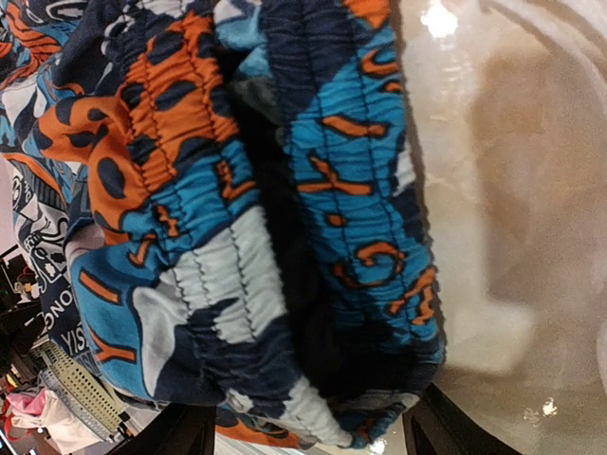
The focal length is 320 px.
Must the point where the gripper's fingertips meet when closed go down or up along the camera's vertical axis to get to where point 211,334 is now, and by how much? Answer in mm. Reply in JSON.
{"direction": "up", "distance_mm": 31}

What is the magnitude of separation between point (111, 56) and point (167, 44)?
21 mm

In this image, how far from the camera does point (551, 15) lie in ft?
0.128

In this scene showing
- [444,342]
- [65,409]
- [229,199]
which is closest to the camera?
[229,199]

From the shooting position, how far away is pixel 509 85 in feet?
0.164

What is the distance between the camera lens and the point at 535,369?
67mm

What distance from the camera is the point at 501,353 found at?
71 mm

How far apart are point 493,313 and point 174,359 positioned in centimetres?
7.6

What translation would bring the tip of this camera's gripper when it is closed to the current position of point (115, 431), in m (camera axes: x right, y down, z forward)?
(-0.565, 0.557, 0.618)

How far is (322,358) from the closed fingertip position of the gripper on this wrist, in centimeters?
3.1

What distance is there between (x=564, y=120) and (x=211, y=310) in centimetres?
7.9

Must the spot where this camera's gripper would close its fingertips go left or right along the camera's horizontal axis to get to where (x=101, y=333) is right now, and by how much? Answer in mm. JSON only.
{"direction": "left", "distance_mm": 52}

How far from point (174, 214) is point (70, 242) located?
0.159 ft

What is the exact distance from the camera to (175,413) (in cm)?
6.8

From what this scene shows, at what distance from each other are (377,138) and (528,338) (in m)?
0.063

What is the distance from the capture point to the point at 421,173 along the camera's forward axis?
68mm

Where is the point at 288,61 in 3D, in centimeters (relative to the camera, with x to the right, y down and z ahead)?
(-0.3, -3.2, 5.7)

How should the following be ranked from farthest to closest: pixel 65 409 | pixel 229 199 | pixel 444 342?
pixel 65 409, pixel 444 342, pixel 229 199

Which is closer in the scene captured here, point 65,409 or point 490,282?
point 490,282

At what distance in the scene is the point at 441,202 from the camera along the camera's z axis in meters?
0.067

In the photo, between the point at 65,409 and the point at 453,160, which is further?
the point at 65,409

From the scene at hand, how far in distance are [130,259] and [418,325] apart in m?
0.069

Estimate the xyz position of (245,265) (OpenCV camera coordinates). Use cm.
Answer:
(-1.1, 0.7, 5.9)

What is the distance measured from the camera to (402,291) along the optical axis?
6.9cm

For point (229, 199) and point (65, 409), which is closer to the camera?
point (229, 199)

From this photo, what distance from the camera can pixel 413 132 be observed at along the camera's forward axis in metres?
0.065

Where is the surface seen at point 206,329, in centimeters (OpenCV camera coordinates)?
(-2.0, 2.1, 6.0)
